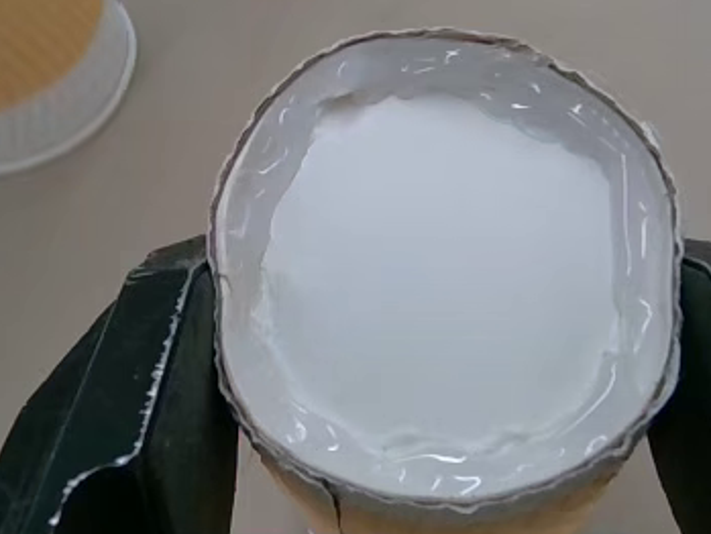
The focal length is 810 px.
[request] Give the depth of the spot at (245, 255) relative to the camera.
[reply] About 8.8 cm from the camera.
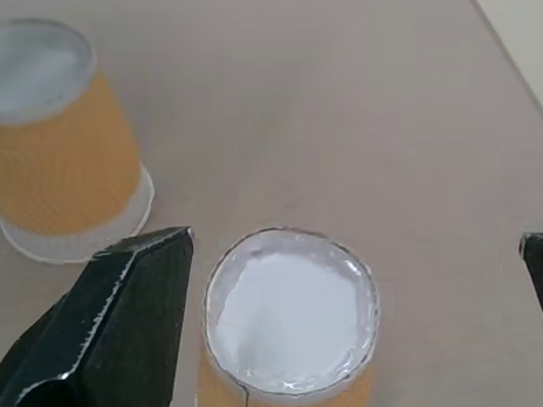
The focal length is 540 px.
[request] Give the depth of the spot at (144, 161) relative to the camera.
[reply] About 30.4 cm from the camera.
